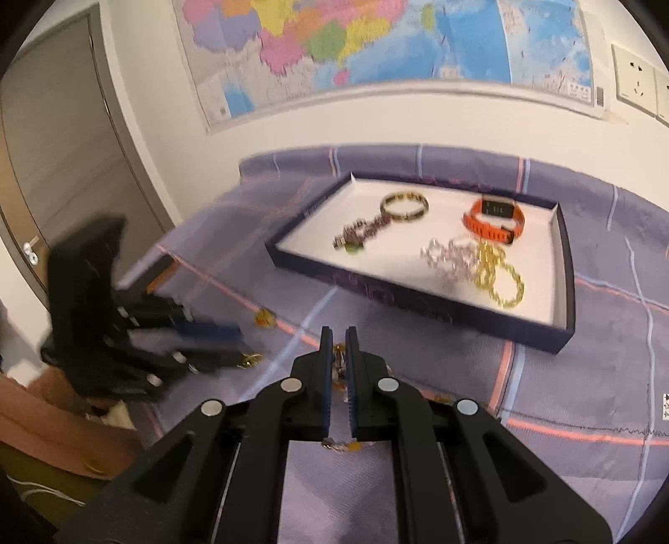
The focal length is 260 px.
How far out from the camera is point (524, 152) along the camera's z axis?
27.8 cm

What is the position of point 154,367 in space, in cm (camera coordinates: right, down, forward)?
(-12.3, 6.6, 13.2)

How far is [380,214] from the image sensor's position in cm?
31.9

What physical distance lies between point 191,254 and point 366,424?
393 mm

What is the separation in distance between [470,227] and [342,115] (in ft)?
1.053

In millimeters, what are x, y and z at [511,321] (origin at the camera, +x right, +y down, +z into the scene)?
(119, 35, 143)

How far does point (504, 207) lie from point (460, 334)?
0.173 meters

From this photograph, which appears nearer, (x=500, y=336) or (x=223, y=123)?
(x=500, y=336)

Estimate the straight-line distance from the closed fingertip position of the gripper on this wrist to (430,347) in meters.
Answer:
0.085

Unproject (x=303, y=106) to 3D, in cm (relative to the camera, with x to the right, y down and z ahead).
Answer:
(-6.8, -33.0, 44.4)

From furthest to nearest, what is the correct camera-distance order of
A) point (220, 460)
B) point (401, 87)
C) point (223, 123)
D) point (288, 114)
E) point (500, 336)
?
1. point (223, 123)
2. point (288, 114)
3. point (401, 87)
4. point (500, 336)
5. point (220, 460)

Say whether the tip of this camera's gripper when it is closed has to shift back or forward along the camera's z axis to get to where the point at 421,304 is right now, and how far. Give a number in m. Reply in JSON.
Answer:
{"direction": "forward", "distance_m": 0.060}

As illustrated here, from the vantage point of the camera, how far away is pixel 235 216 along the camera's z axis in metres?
0.421

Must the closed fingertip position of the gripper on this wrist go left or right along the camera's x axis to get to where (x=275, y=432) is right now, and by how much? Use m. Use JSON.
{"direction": "left", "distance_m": 0.018}

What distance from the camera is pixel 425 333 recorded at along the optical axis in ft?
0.607

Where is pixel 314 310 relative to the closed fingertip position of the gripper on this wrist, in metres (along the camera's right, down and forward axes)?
(-0.022, 0.001, 0.101)

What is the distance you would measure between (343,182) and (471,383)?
0.311 meters

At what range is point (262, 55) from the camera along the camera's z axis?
0.387 metres

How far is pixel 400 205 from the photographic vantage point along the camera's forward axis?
32.3cm

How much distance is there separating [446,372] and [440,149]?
33.9 centimetres

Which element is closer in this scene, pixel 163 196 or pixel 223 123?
pixel 223 123

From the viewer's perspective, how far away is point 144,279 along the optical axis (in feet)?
1.123

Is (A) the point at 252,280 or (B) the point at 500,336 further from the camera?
(A) the point at 252,280

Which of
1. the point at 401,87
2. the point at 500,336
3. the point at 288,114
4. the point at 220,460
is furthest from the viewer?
the point at 288,114

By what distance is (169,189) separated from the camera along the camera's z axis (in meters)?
1.172

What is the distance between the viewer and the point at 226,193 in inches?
20.91

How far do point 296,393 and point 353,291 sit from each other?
0.162m
